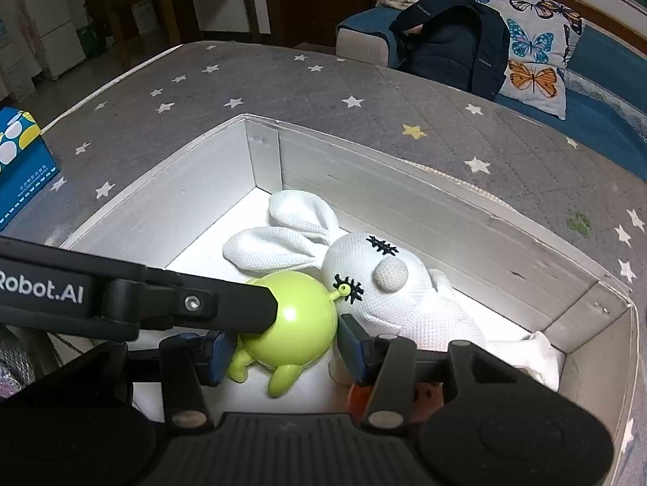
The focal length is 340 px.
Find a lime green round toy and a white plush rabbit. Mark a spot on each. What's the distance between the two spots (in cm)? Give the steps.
Lime green round toy: pixel (300, 325), depth ≈ 12.8 cm
White plush rabbit: pixel (382, 285), depth ≈ 14.6 cm
Gap across the image ≈ 4.0 cm
Depth gap = 14.6 − 12.8 = 1.8 cm
Distance = √(gap across the image² + depth gap²) = √(4.0² + 1.8²) = 4.4 cm
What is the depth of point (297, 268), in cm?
18.6
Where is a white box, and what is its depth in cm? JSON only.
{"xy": [206, 163], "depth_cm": 21.9}
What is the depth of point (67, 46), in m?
2.936
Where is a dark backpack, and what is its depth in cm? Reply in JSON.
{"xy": [454, 46], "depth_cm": 86.0}
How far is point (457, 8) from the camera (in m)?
0.768
